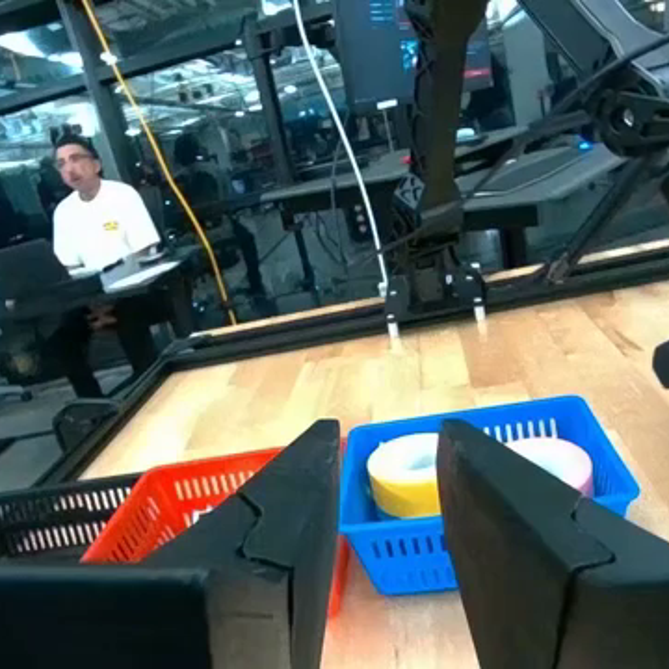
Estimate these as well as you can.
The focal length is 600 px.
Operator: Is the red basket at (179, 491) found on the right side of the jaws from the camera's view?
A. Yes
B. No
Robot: B
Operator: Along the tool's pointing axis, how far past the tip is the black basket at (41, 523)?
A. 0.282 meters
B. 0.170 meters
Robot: A
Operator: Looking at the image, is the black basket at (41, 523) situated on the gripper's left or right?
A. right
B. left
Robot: B
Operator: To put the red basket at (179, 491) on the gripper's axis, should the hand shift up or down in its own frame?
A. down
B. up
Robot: A
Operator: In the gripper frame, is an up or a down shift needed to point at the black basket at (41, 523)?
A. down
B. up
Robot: A
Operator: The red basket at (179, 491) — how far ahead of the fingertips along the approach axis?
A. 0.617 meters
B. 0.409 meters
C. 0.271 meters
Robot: C
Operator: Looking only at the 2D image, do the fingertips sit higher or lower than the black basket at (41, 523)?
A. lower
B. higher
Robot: B
